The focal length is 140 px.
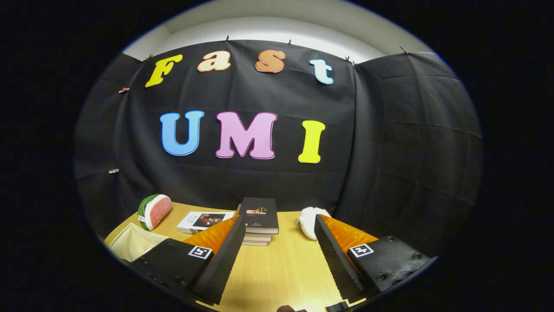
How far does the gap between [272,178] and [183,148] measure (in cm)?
60.4

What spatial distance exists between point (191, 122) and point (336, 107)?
0.97m

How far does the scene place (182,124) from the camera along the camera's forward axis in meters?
0.69

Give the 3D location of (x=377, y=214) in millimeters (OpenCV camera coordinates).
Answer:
(682, 431, 767)

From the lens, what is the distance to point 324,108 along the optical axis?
0.88 meters

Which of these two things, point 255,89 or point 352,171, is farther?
point 352,171

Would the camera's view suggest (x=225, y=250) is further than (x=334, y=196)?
No

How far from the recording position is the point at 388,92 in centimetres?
68.7

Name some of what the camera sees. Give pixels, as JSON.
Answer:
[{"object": "light wooden table", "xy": [281, 273]}]

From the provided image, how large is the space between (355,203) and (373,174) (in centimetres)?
29.2

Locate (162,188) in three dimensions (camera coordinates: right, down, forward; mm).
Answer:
(-820, 213, 715)

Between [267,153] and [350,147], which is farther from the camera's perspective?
[350,147]

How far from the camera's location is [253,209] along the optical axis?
58.1 centimetres

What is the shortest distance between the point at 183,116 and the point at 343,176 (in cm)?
122.2

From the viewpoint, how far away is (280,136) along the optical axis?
846mm

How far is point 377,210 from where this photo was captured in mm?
778

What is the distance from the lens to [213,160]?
780mm

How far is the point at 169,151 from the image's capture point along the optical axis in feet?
2.29
